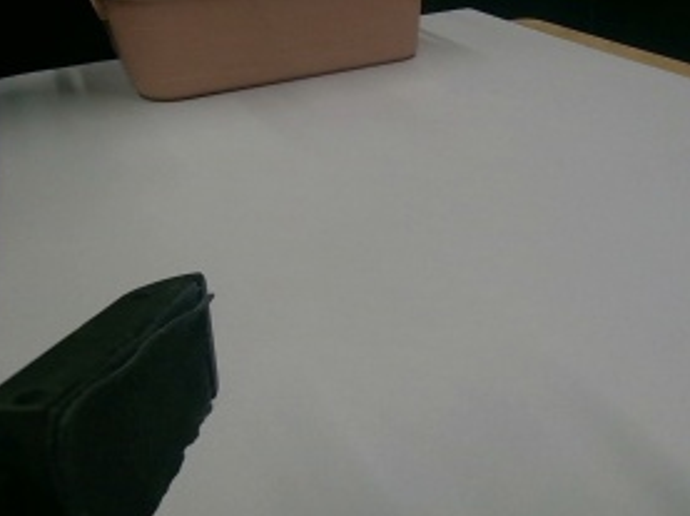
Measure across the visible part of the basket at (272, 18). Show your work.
True size ≈ 24.2 cm
Opposite edges: (108, 28), (417, 28)
Apparent size = 417 - 108 = 309 px
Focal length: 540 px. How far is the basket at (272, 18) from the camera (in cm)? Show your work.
Distance = focal length * true size / apparent size = 540 * 24.2 / 309 = 42.3 cm
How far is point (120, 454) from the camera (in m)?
0.062
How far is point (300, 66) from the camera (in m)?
0.446
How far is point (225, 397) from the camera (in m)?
0.179
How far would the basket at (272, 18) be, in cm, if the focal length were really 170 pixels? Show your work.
Distance = focal length * true size / apparent size = 170 * 24.2 / 309 = 13.3 cm
